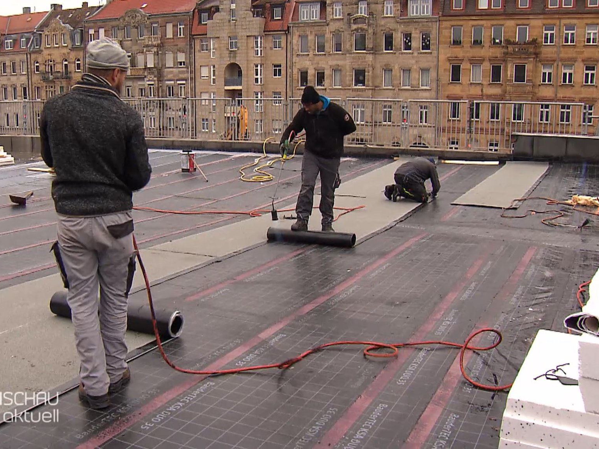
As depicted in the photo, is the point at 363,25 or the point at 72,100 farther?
the point at 363,25

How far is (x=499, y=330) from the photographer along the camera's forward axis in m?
5.29

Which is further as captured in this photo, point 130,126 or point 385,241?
point 385,241

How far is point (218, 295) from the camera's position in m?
6.17

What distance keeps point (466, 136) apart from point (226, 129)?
22.2 feet

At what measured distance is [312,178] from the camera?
334 inches

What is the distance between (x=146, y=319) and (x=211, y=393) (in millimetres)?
1090

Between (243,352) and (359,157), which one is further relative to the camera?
(359,157)

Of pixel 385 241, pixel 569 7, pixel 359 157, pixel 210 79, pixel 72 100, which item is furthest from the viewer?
pixel 210 79

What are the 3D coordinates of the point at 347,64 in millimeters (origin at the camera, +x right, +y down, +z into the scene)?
(3710, -12455, 54352)

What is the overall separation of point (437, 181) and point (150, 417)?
801cm

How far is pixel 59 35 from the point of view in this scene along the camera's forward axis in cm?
6654

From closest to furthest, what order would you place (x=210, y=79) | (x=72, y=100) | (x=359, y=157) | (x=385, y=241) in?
(x=72, y=100), (x=385, y=241), (x=359, y=157), (x=210, y=79)

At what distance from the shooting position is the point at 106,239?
3.88 metres

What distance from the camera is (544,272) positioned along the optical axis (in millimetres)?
6961

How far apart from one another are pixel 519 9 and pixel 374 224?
46.4 m

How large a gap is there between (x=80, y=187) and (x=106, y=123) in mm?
385

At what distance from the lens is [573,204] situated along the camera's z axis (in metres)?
10.6

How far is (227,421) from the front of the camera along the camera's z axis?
151 inches

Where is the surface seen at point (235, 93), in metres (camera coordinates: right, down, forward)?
(-5.51, -11.37, 60.01)

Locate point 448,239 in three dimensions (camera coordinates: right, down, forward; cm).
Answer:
(181, 18, 847)

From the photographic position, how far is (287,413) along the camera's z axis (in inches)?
155

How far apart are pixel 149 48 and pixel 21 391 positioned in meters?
61.9
